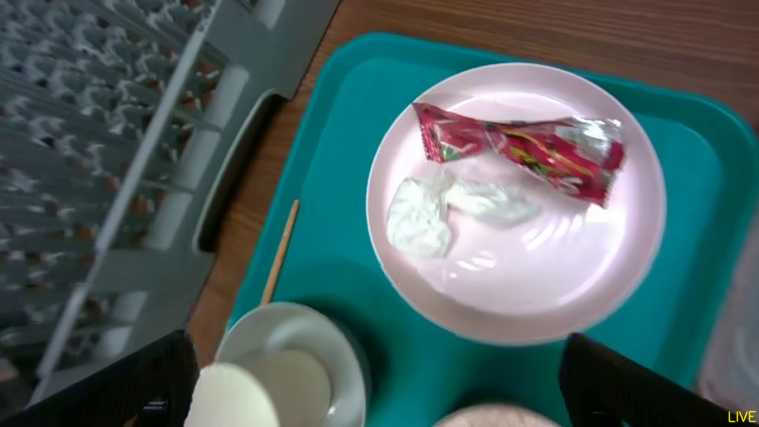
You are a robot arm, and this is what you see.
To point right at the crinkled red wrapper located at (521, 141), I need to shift 8.9 centimetres right and 1.2 centimetres up.
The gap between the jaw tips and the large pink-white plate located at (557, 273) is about 19.4 centimetres.
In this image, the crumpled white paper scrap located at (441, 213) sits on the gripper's right.
